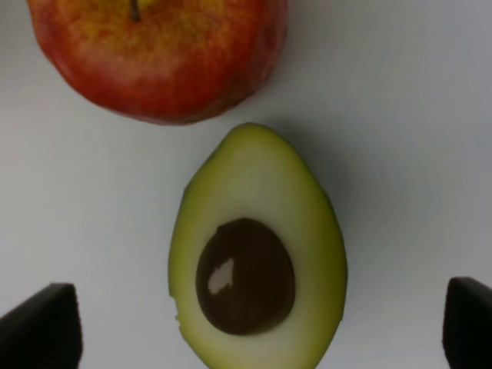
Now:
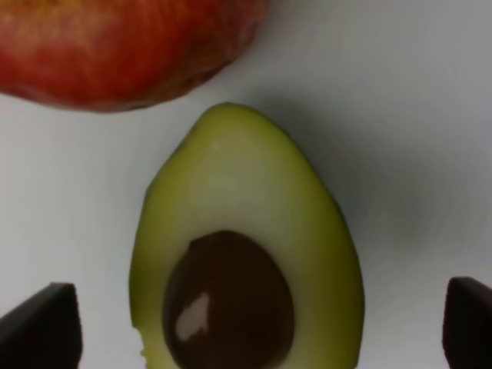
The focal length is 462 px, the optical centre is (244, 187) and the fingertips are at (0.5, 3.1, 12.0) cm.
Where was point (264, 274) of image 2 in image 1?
[272, 250]
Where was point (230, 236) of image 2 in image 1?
[248, 222]
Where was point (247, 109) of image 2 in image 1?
[264, 128]
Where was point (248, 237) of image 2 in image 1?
[262, 223]
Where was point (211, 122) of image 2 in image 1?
[236, 137]
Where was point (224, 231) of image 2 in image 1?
[244, 219]
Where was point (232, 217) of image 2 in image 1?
[250, 209]
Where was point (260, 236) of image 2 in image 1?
[271, 223]
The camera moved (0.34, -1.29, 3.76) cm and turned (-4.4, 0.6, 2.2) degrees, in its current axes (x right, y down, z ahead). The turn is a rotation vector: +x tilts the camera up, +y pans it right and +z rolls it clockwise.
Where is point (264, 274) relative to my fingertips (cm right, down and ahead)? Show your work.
Same point in image 1: (272, 250)
Lens distortion: small
With the camera's turn undone = (272, 250) rotated by (4.4, -0.6, -2.2) degrees = (269, 213)
Shift in y = 213 − 274 = -61 px
Pixels from centre = 213 − 187 = 26 px
Depth = (focal length × move down − pixels from centre × move ahead) ÷ shift = (462 × (-1.29) − 26 × 3.76) ÷ (-61) = (-595.98 − 97.76) ÷ (-61) = -693.74 ÷ (-61) = 11.4 cm
Right of the camera = (x − centre x) × depth ÷ focal length = (264 − 244) × 11.4 ÷ 462 = 0.5 cm
Down from the camera = (y − centre y) × depth ÷ focal length = (274 − 187) × 11.4 ÷ 462 = 2.1 cm
From the fingertips = (right, down, depth) − fingertips = (0.5, 2.1, 11.4) − (0.5, 3.1, 12.0) = (0.0, -1.0, -0.6) cm
Between the fingers? maybe
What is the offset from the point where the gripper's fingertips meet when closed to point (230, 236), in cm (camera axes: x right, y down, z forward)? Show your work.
Same point in image 1: (248, 222)
Lens distortion: small
With the camera's turn undone = (248, 222) rotated by (4.4, -0.6, -2.2) degrees = (244, 186)
Shift in y = 186 − 236 = -50 px
Pixels from centre = 186 − 187 = -1 px
Depth = (focal length × move down − pixels from centre × move ahead) ÷ shift = (462 × (-1.29) − (-1) × 3.76) ÷ (-50) = (-595.98 − (-3.76)) ÷ (-50) = -592.22 ÷ (-50) = 11.8 cm
Right of the camera = (x − centre x) × depth ÷ focal length = (230 − 244) × 11.8 ÷ 462 = -0.4 cm
Down from the camera = (y − centre y) × depth ÷ focal length = (236 − 187) × 11.8 ÷ 462 = 1.3 cm
From the fingertips = (right, down, depth) − fingertips = (-0.4, 1.3, 11.8) − (0.5, 3.1, 12.0) = (-0.9, -1.8, -0.2) cm
Between the fingers? maybe
